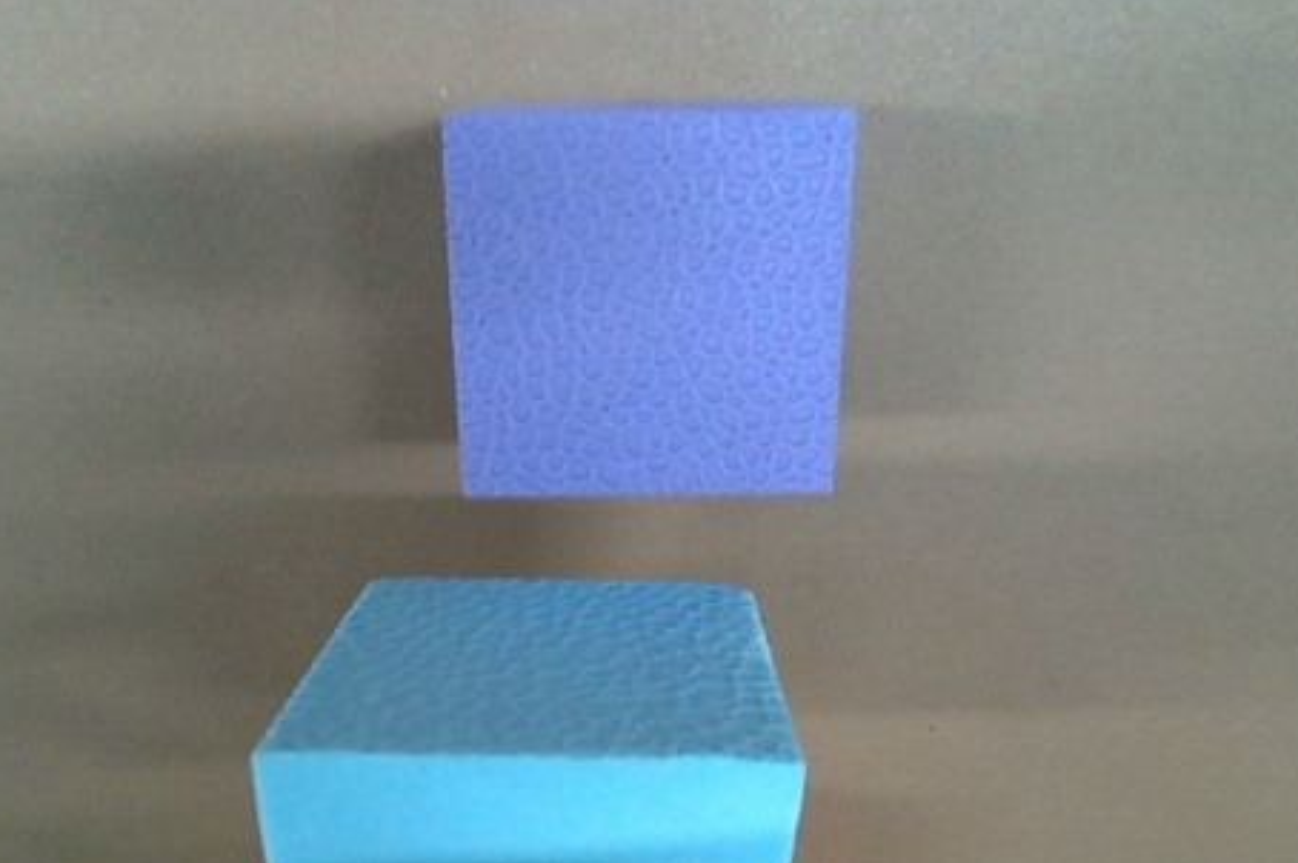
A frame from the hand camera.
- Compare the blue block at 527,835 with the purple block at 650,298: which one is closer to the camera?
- The blue block, I think.
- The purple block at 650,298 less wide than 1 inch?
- No
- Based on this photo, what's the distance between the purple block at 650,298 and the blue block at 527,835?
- Just about 3.2 inches.
